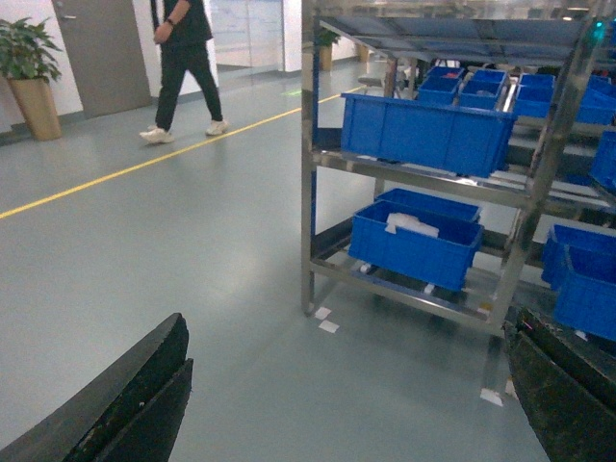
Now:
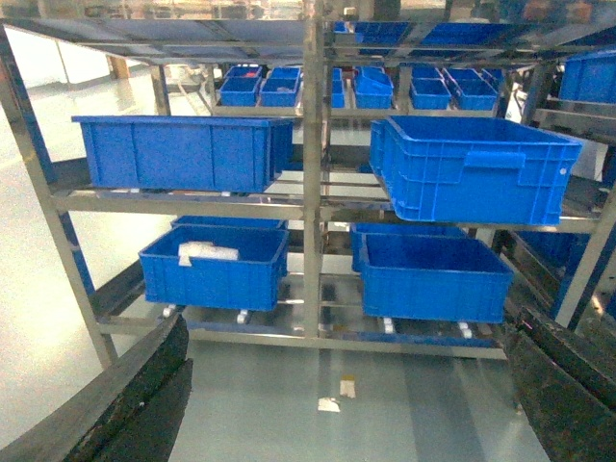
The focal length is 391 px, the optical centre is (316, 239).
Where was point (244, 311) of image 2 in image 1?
[432, 285]
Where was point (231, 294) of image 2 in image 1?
[424, 267]
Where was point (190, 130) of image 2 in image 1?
[435, 114]
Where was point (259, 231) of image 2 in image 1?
[454, 220]
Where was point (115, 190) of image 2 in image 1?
[358, 156]
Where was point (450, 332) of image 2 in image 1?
out of view
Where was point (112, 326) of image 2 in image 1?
[319, 267]
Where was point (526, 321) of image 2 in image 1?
on the gripper
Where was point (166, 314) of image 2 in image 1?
[362, 270]
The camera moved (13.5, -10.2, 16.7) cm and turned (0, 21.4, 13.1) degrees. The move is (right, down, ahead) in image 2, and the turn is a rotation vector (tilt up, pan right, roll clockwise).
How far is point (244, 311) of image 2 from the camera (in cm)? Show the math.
Match in image 1: (432, 285)
Lens distortion: small
Without the rotation = (432, 285) rotated by (0, -21.4, -13.1) degrees = (291, 273)
Disparity in x = 291 - 244 = 47 px
Pixels from centre = 291 - 316 = -25 px
Depth = (focal length * move right - pixels from centre * move ahead) / disparity = (391 * 13.5 - (-25) * 16.7) / 47 = (5278.5 - (-417.5)) / 47 = 5696 / 47 = 121.2 cm
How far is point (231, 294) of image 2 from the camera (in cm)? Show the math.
Match in image 1: (424, 267)
Lens distortion: small
Without the rotation = (424, 267) rotated by (0, -21.4, -13.1) degrees = (280, 258)
Disparity in x = 280 - 231 = 49 px
Pixels from centre = 280 - 316 = -36 px
Depth = (focal length * move right - pixels from centre * move ahead) / disparity = (391 * 13.5 - (-36) * 16.7) / 49 = (5278.5 - (-601.2)) / 49 = 5879.7 / 49 = 120.0 cm
